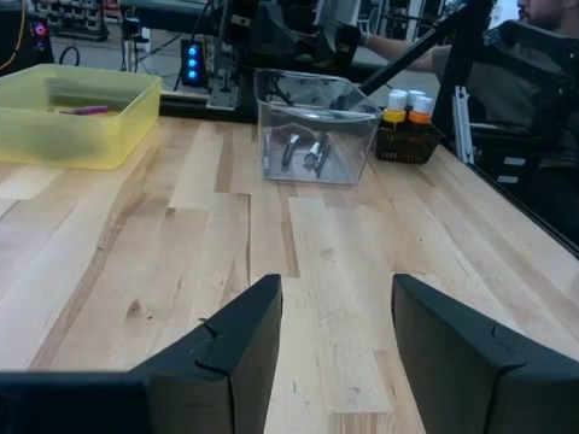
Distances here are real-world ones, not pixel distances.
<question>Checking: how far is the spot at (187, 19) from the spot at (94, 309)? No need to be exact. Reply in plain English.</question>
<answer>The 3D distance between the spot at (187, 19) and the spot at (94, 309) comes to 1002 mm.</answer>
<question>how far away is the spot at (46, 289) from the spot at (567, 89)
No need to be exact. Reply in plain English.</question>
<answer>The Euclidean distance from the spot at (567, 89) to the spot at (46, 289) measures 879 mm.</answer>
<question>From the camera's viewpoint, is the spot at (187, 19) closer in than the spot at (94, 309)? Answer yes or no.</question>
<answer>no</answer>
